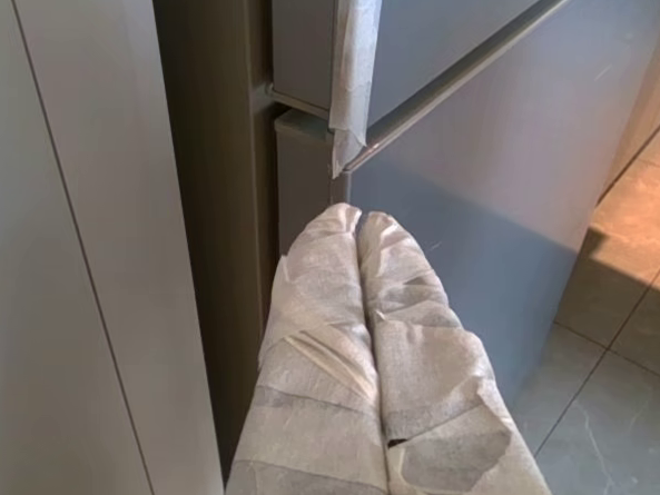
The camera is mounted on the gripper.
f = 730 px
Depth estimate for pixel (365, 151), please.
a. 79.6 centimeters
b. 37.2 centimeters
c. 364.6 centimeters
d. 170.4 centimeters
b
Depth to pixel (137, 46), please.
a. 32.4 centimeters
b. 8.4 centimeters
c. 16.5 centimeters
a
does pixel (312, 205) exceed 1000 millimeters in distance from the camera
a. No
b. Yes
a
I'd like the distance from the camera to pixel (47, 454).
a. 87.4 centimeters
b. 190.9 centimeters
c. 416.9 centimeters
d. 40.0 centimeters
d
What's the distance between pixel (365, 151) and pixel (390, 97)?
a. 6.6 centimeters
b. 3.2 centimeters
b
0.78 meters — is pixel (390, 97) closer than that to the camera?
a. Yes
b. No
a
